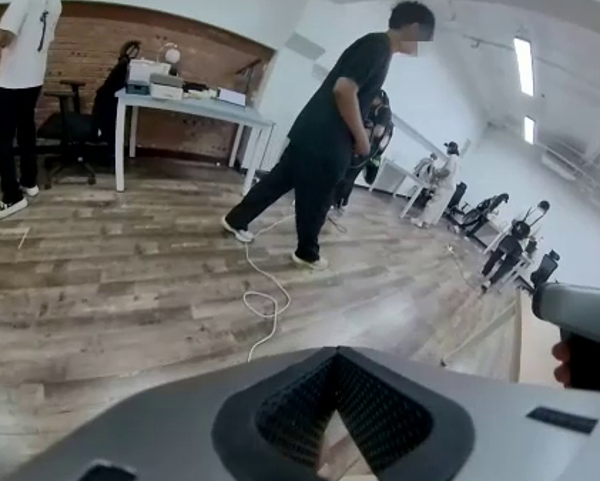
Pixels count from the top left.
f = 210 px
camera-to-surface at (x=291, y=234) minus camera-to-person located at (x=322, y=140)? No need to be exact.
0.9 m
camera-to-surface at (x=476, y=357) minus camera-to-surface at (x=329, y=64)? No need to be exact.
-0.8 m
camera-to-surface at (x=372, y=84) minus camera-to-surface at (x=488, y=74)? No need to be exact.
-1.7 m
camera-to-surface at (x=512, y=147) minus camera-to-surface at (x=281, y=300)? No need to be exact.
2.6 m
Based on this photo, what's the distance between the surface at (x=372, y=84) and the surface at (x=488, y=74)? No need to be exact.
4.4 m
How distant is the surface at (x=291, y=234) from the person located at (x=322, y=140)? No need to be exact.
1.0 m
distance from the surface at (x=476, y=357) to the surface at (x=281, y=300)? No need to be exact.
1.8 m
